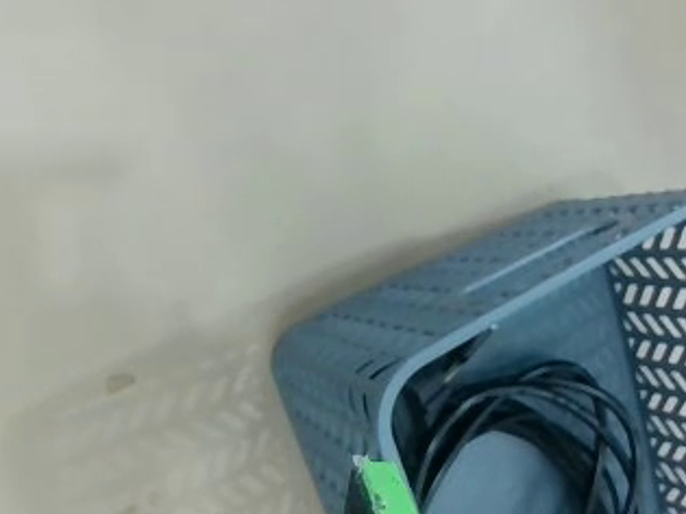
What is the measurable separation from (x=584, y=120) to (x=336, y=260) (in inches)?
4.99

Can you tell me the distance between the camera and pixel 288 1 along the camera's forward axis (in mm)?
341

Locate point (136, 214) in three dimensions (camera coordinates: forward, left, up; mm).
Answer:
(341, 91, 19)

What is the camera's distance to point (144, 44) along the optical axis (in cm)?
34.1

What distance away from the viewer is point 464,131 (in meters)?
0.340

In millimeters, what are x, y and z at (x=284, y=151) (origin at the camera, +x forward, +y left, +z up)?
(341, 26, 46)

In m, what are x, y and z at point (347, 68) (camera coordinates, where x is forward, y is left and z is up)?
(0.341, -0.002, 0.082)

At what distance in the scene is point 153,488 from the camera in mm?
340

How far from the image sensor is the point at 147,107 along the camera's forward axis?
1.119 feet

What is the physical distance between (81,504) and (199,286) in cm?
11.5

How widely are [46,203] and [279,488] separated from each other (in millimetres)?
165

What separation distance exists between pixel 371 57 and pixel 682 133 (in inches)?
5.77

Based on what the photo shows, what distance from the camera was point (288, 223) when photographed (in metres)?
0.341

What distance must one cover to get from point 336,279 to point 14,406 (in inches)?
6.12

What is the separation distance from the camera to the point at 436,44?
0.340 meters

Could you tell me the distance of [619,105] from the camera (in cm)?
34.0

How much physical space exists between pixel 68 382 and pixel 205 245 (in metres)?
0.089

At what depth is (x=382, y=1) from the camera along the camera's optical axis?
1.118 ft
